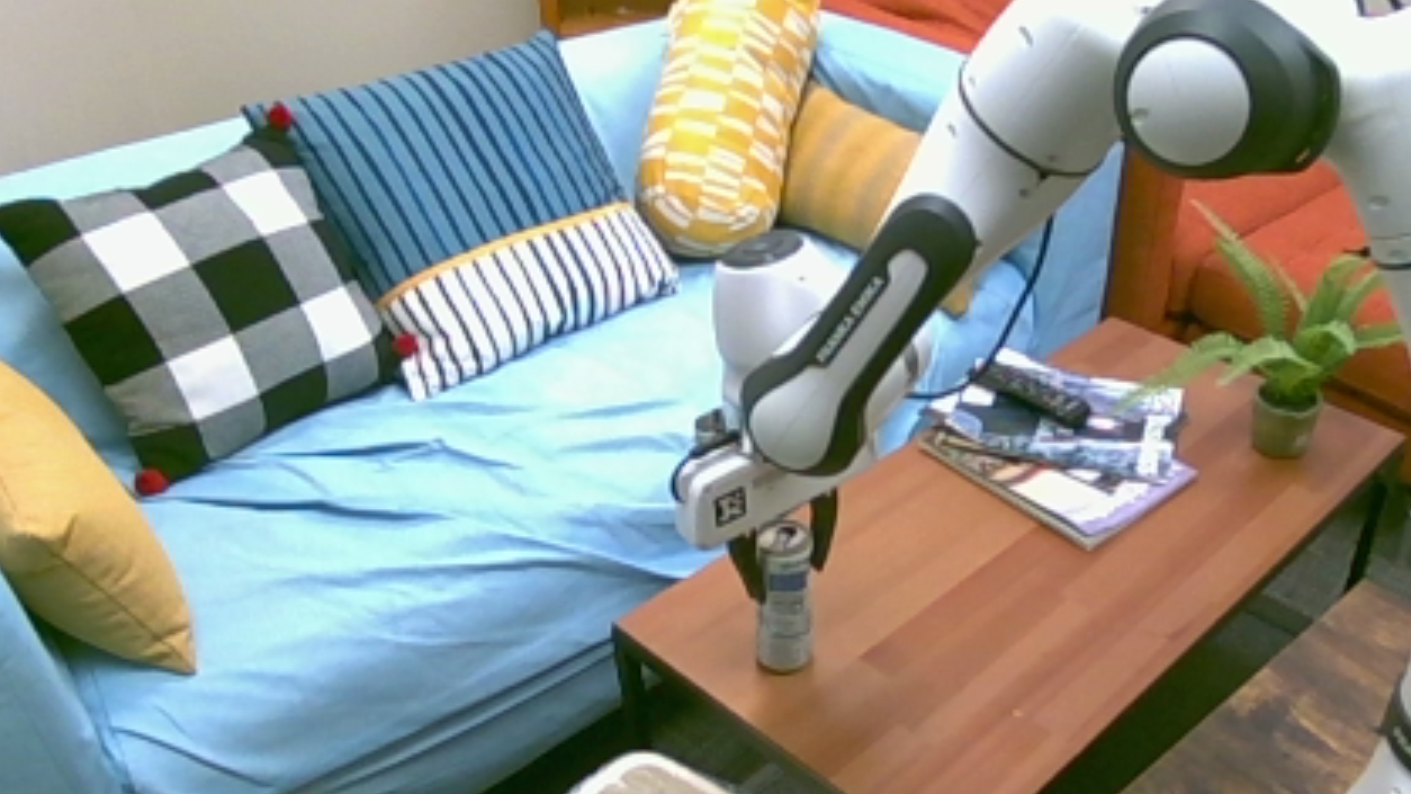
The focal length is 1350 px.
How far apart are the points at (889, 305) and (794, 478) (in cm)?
30.4
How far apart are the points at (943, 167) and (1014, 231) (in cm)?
6.4
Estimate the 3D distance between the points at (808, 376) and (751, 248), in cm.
15.2
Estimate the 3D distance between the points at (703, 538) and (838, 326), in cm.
28.9
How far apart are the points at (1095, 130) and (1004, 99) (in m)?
0.060
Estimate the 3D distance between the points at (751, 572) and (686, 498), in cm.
11.6
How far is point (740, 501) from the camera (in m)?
1.148
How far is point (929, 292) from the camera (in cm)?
89.5
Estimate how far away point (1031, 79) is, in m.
0.826
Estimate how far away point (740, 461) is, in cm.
112.8
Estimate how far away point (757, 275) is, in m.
1.032
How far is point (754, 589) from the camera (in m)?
1.221
